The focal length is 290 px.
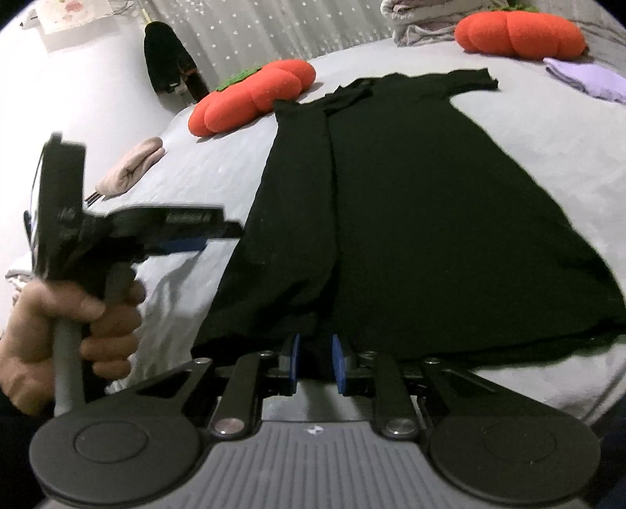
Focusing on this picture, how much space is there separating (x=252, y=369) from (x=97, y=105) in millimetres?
2528

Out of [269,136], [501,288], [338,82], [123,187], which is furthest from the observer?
[123,187]

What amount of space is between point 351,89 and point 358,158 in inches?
11.17

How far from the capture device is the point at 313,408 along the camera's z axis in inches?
6.03

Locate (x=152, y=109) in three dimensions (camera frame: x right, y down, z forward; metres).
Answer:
(-1.479, -1.480, 2.058)

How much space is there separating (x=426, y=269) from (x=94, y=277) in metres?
0.222

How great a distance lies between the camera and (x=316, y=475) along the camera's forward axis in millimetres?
43

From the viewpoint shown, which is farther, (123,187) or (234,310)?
(123,187)

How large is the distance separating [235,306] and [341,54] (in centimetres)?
139.8

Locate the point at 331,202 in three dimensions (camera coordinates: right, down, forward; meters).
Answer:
(0.016, -0.065, 0.267)

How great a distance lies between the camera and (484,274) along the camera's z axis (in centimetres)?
16.2

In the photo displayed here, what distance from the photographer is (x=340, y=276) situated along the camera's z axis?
0.206 metres

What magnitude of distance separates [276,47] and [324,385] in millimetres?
2792

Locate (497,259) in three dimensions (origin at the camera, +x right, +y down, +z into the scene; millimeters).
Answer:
(119, -9, 164)

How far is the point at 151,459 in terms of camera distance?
0.041 metres

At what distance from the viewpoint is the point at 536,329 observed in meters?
0.125

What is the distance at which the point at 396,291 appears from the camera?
18.1cm

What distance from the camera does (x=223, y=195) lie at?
15.29 inches

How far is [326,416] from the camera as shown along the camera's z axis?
0.147 m

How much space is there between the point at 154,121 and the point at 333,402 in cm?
282.3

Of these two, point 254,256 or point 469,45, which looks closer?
point 254,256

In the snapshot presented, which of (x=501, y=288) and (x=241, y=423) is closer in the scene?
(x=241, y=423)

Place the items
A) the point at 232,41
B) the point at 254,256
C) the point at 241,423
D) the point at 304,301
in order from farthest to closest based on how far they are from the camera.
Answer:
1. the point at 232,41
2. the point at 254,256
3. the point at 304,301
4. the point at 241,423
